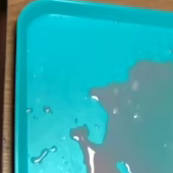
### Is it point (137, 10) or point (34, 85) that's closer to the camera?
point (34, 85)

### Camera-to-point (130, 136) range in millimeters? Just the number.
365

### Estimate how far from the lens point (78, 48) is. (in millimeters) Just the number.
399

### Give me the depth of point (30, 110). (in millimeters) Just the number.
342

### What's the camera depth reading for point (94, 89) in millimeters? Just the number.
379

